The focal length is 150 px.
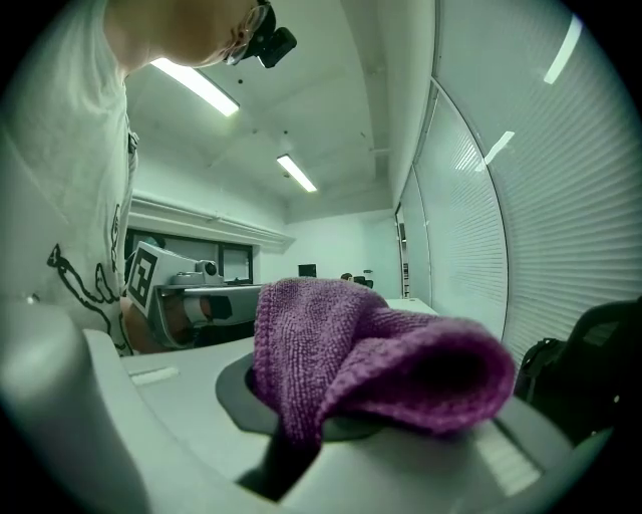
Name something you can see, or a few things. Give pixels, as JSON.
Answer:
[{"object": "cloth", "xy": [371, 351]}]

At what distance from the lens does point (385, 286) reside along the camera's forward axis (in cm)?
341.6

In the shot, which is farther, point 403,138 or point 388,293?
point 388,293

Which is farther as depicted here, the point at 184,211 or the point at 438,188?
the point at 184,211

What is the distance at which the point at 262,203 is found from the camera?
12.024 feet

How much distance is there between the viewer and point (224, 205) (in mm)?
2678

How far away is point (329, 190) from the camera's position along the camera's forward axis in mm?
4172

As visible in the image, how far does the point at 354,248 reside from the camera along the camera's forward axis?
12.404ft

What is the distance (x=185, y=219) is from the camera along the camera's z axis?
6.374 ft

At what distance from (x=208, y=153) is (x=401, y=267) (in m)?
4.72

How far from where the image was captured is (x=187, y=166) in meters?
1.90

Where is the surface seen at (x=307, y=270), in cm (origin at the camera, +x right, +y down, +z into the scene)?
(-24.4, 41.8, 338.0)

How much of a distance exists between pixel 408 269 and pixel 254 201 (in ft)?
11.97

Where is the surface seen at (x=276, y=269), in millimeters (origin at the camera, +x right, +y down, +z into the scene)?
(-1208, 506, 4258)

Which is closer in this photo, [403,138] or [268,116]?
[403,138]

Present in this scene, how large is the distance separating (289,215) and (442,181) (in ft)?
13.52

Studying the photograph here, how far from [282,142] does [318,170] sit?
1177 mm

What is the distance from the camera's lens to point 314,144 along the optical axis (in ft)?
8.26
